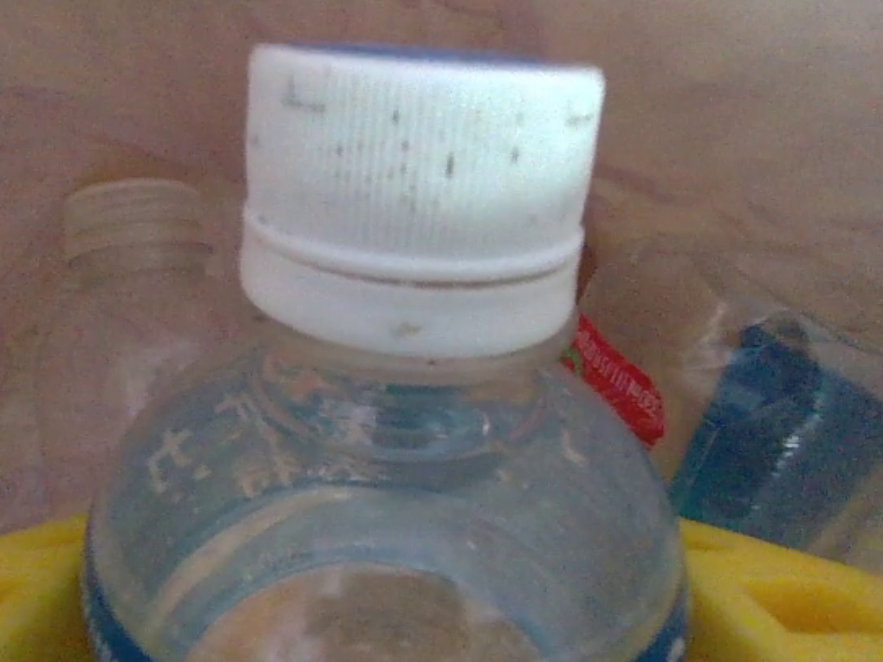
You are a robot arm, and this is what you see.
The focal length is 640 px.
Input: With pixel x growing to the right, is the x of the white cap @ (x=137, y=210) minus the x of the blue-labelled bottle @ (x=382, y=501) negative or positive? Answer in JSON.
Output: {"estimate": "negative"}
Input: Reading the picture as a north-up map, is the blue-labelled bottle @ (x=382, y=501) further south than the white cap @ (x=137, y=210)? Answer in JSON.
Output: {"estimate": "yes"}
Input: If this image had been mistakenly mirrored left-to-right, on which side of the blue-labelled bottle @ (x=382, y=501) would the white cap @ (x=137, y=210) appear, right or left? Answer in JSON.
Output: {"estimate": "right"}
